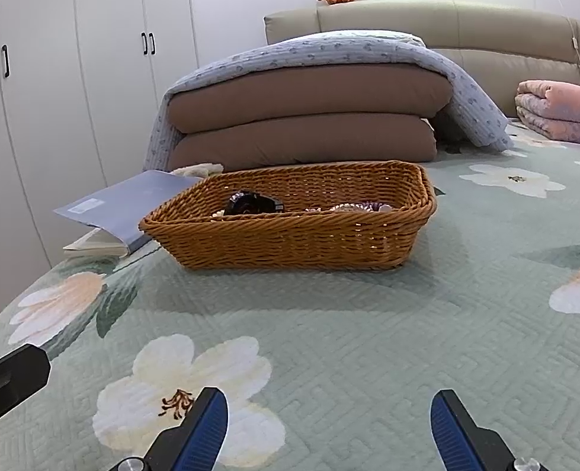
point 563,65 → point 493,77 length (cm)	41.4
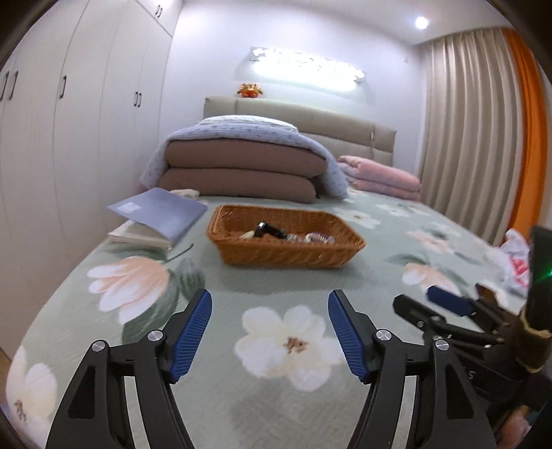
point 425,111 → point 404,340 length (cm)	266.4
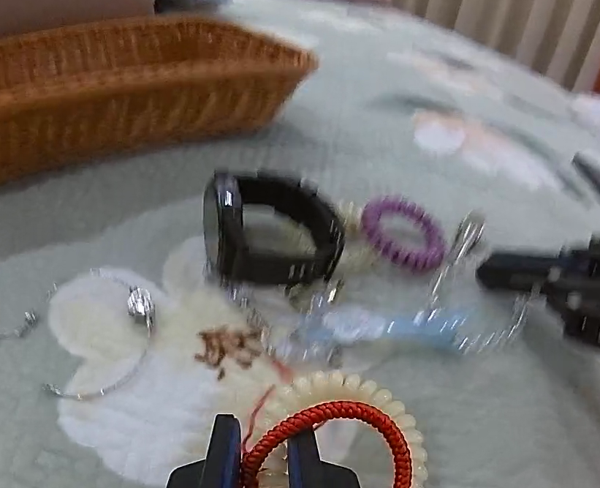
point 50,128 → point 495,457 length (cm)	27.3
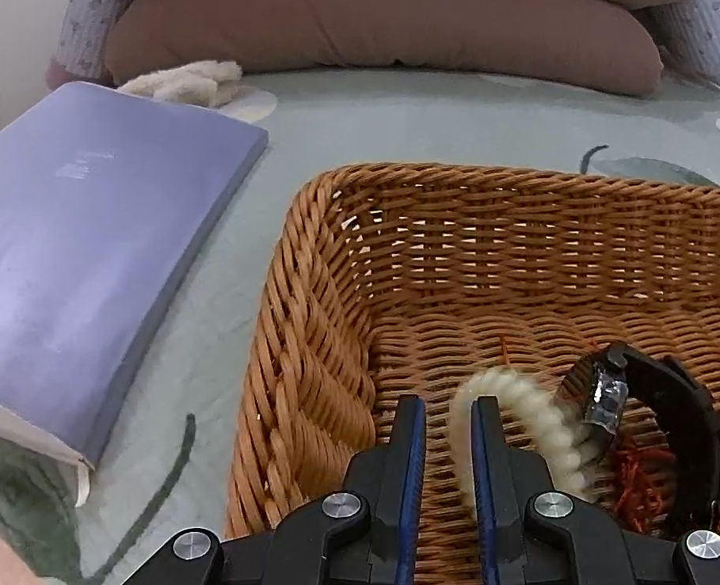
point 629,484 → point 504,509 length (cm)	9.2
